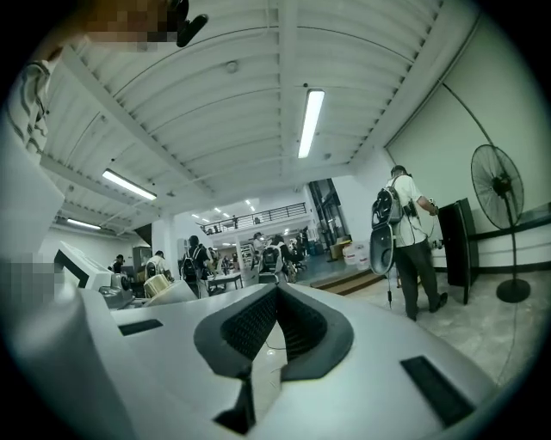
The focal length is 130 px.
Operator: Now find how far the spot at pixel column 351, row 171 is from the spot at pixel column 308, row 136. Measure in centimetres.
Robot: 225
Operator: Depth of the spot at pixel column 177, row 129 from the viewer in centimetres?
Robot: 131
Operator: How much is the distance from the spot at pixel column 385, row 276 to the spot at pixel column 352, row 294 in centimetres?
Robot: 83
Operator: For my depth test, please say which of the spot at pixel column 308, row 136 and the spot at pixel column 352, row 294 is the farther object.
Robot: spot at pixel column 352, row 294
Operator: the depth at the spot at pixel column 330, row 274 in centimetres?
Robot: 274
Operator: Estimate the distance that separates the spot at pixel column 231, row 167 and the spot at pixel column 177, row 129. Measure in centimetres.
Robot: 122
